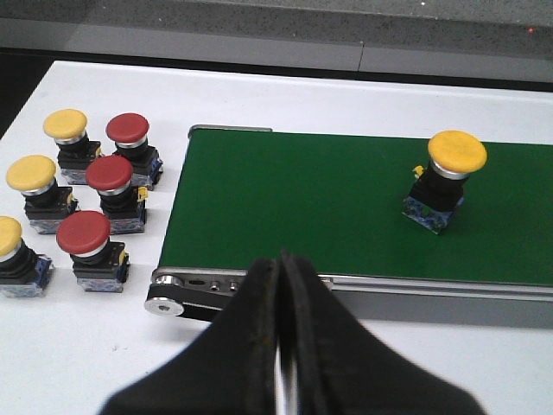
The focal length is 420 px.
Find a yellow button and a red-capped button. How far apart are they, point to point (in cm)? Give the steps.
Yellow button: at (455, 150), depth: about 29.3 cm
Red-capped button: at (83, 233), depth: about 31.6 cm
Gap in the image plane: about 27.3 cm
Depth gap = 31.6 - 29.3 = 2.3 cm
Straight-line distance = sqrt(gap in the image plane^2 + depth gap^2) = sqrt(27.3^2 + 2.3^2) = 27.4 cm
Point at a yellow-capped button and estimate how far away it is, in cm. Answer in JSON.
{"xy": [66, 124], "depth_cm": 39.1}
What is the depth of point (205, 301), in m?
0.298
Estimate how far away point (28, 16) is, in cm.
53.9
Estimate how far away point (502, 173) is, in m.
0.379
